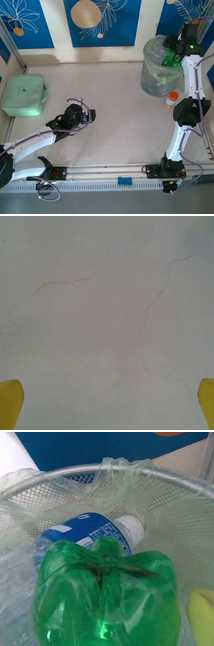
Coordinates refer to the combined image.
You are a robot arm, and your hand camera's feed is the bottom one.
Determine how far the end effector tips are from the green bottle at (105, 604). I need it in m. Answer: 0.009 m
